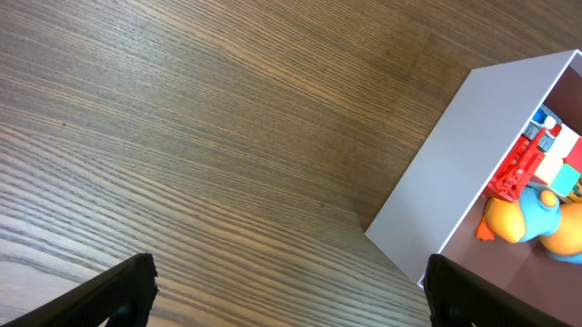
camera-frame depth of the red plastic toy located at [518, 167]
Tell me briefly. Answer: Around 0.225 meters.
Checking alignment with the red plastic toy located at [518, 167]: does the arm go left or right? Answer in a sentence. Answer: Pretty sure it's right.
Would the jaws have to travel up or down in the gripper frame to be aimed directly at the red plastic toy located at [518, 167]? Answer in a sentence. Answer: Move the gripper down.
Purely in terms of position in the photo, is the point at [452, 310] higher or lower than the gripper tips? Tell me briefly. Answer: In the photo, the point at [452, 310] appears lower than the gripper tips.
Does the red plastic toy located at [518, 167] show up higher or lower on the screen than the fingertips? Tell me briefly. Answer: The red plastic toy located at [518, 167] is higher in the camera image.
